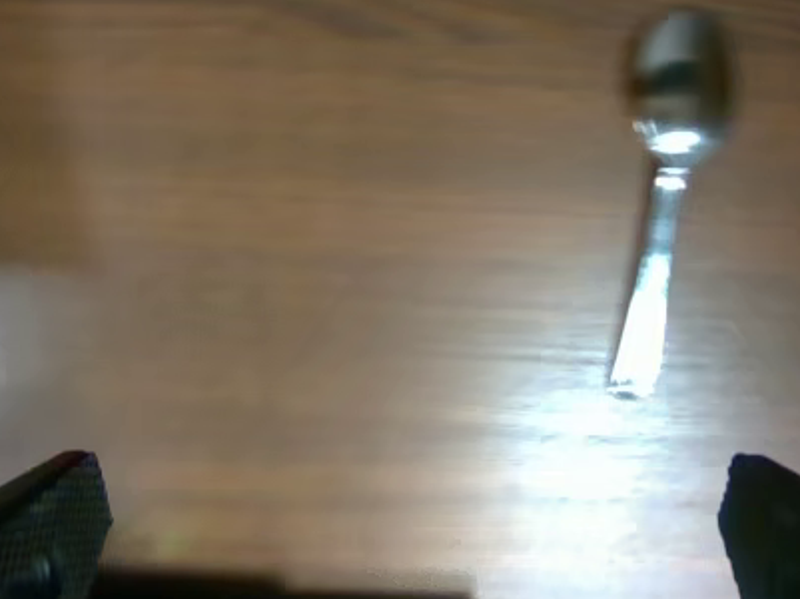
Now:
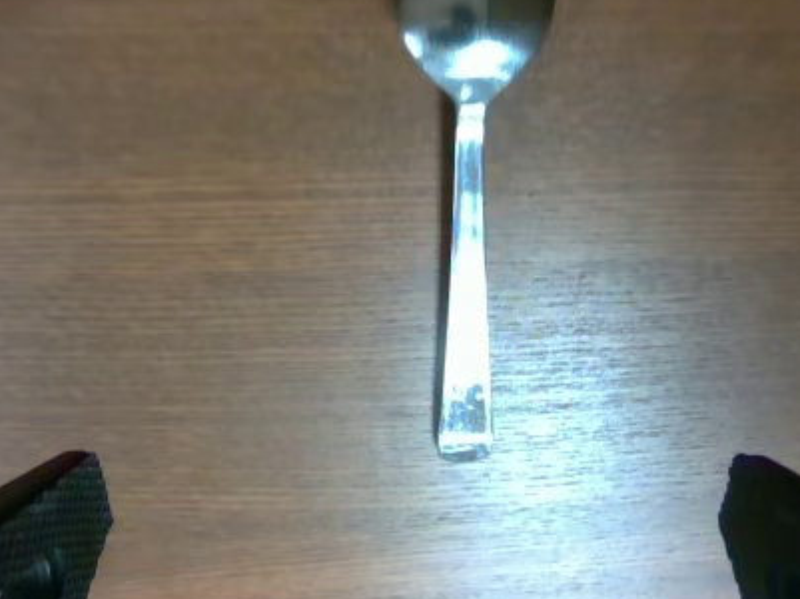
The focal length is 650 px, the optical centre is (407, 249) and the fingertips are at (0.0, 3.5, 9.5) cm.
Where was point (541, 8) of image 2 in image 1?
[717, 115]
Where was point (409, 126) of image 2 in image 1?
[620, 174]
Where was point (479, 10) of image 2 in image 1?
[688, 112]
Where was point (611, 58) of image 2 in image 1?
[760, 145]
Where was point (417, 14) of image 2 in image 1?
[649, 111]
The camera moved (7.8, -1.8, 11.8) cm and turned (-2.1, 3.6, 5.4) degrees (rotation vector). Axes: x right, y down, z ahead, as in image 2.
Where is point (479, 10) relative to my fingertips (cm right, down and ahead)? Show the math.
Same point in image 1: (688, 112)
Lens distortion: small
With the camera's turn undone = (688, 112) rotated by (2.1, -3.6, -5.4) degrees = (628, 67)
Disparity in x = 628 - 479 = 149 px
Pixels from centre = 628 - 407 = 221 px
Depth = (focal length * move right - pixels from centre * move ahead) / disparity = (650 * 7.8 - 221 * 11.8) / 149 = (5070 - 2607.8) / 149 = 2462.2 / 149 = 16.5 cm
Right of the camera = (x - centre x) * depth / focal length = (479 - 407) * 16.5 / 650 = 1.8 cm
Down from the camera = (y - centre y) * depth / focal length = (10 - 249) * 16.5 / 650 = -6.1 cm
From the fingertips = (right, down, depth) - fingertips = (1.8, -6.1, 16.5) - (0.0, 3.5, 9.5) = (1.8, -9.6, 7.0) cm
Between the fingers? no
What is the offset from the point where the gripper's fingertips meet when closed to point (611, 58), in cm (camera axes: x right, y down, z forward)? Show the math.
Same point in image 1: (760, 145)
Lens distortion: small
With the camera's turn undone = (760, 145) rotated by (2.1, -3.6, -5.4) degrees = (699, 94)
Disparity in x = 699 - 611 = 88 px
Pixels from centre = 699 - 407 = 292 px
Depth = (focal length * move right - pixels from centre * move ahead) / disparity = (650 * 7.8 - 292 * 11.8) / 88 = (5070 - 3445.6) / 88 = 1624.4 / 88 = 18.5 cm
Right of the camera = (x - centre x) * depth / focal length = (611 - 407) * 18.5 / 650 = 5.8 cm
Down from the camera = (y - centre y) * depth / focal length = (58 - 249) * 18.5 / 650 = -5.4 cm
From the fingertips = (right, down, depth) - fingertips = (5.8, -5.4, 18.5) - (0.0, 3.5, 9.5) = (5.8, -8.9, 9.0) cm
Between the fingers? no
